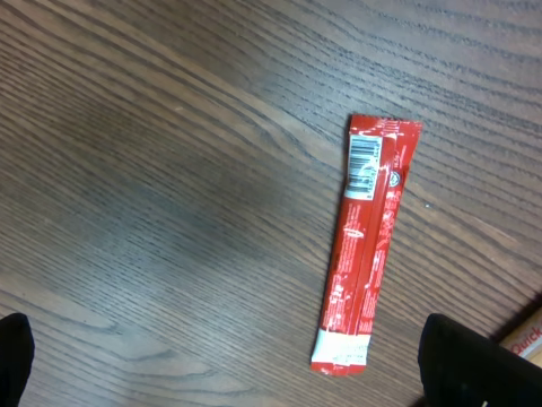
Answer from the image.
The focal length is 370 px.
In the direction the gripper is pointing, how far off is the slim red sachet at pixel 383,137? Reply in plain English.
The remaining forward travel before the fingers are even with the slim red sachet at pixel 383,137 is 11.3 centimetres.
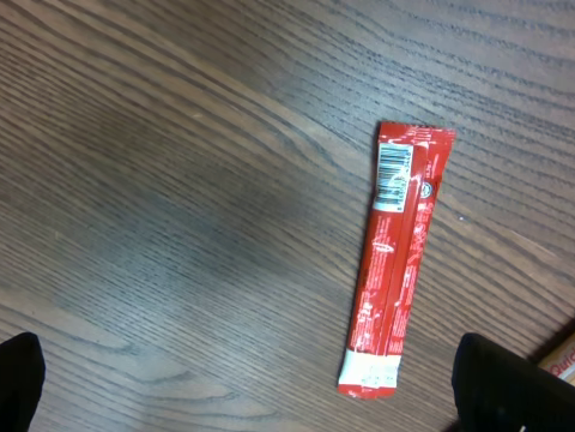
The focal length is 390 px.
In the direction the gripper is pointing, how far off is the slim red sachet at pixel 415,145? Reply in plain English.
The remaining forward travel before the fingers are even with the slim red sachet at pixel 415,145 is 11.3 centimetres.
